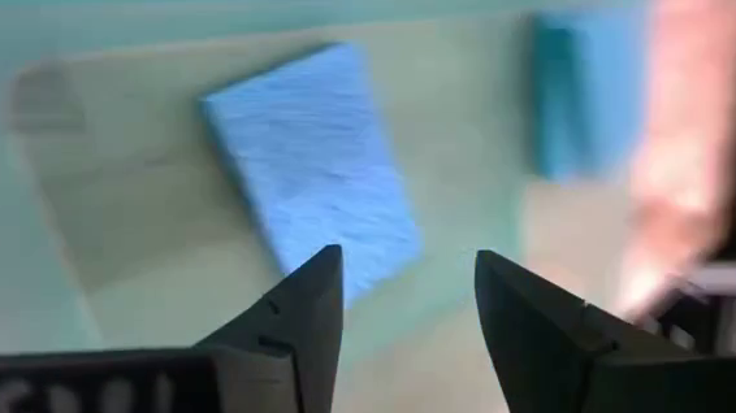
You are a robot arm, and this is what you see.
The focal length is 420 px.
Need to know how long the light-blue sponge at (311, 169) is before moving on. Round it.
I'd put the light-blue sponge at (311, 169) at 10 cm.
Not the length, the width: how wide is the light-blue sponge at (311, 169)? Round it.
That'd be about 6 cm.
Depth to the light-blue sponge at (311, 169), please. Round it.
I'd say 16 cm.
